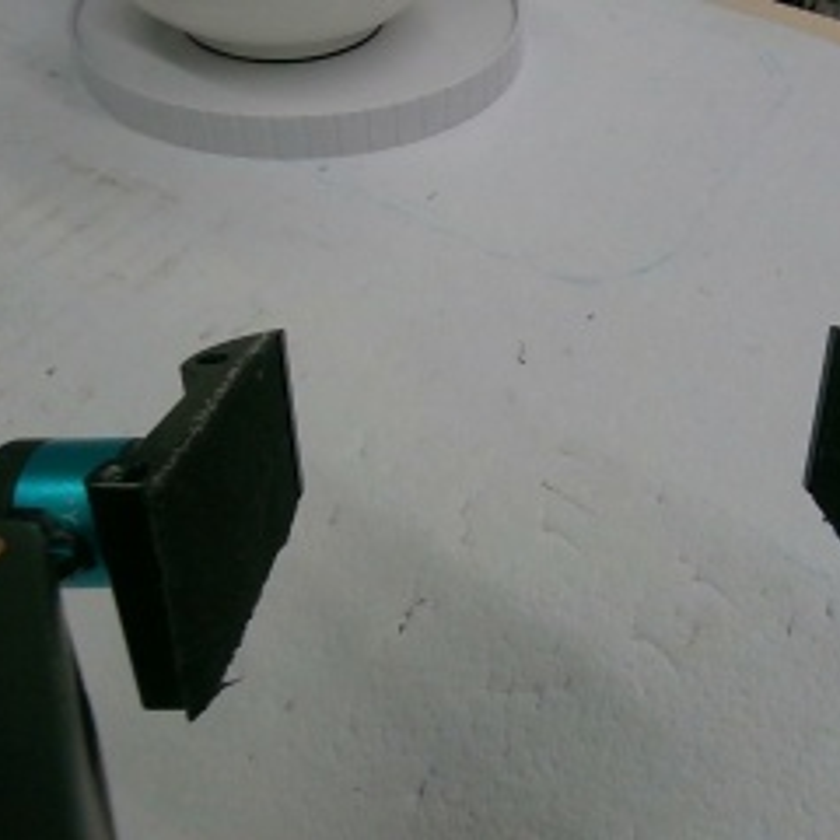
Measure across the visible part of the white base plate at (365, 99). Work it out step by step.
Actual size ≈ 14.8 cm
Edge pixels: (85, 78), (512, 78)
Apparent size = 512 − 85 = 427 px
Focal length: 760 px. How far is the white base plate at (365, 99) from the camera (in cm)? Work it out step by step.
Distance from the camera = focal length × actual size / apparent size = 760 × 14.8 / 427 = 26.3 cm
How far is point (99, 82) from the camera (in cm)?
25.6
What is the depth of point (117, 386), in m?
0.184
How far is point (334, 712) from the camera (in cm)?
13.8
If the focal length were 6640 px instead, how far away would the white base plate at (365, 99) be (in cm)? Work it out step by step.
Distance from the camera = focal length × actual size / apparent size = 6640 × 14.8 / 427 = 230.1 cm
